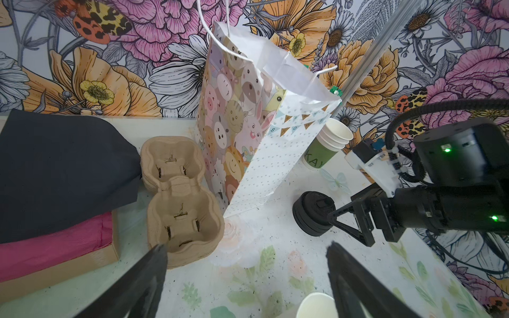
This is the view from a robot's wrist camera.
Prompt: right or left: the tan pulp cup carrier position relative to gripper in the photo?
Response: left

Prompt: The black cloth seen at column 71, row 169: which way does the tan pulp cup carrier have to move to get there, right or left?
Response: left

Prompt: Moving forward 40 centimetres, would the gripper's fingertips stop short of the black cloth seen at column 71, row 169? (yes/no)
Response: no

